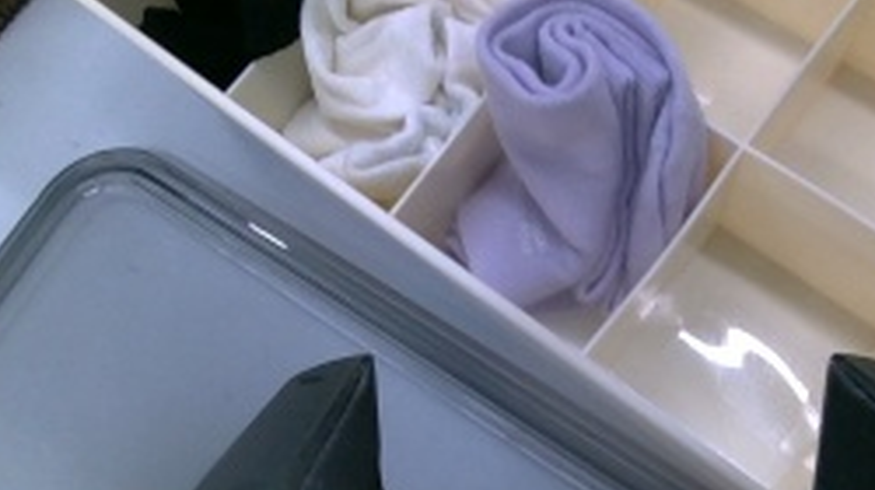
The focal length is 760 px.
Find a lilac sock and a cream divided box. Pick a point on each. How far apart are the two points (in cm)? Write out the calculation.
Lilac sock: at (568, 222), depth ≈ 18.3 cm
Cream divided box: at (866, 239), depth ≈ 17.4 cm
Difference in the image plane ≈ 6.8 cm
Depth difference = 18.3 − 17.4 = 0.9 cm
Distance = √(difference in the image plane² + depth difference²) = √(6.8² + 0.9²) = 6.9 cm
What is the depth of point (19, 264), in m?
0.245
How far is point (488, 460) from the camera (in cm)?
21.4
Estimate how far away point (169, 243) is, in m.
0.240
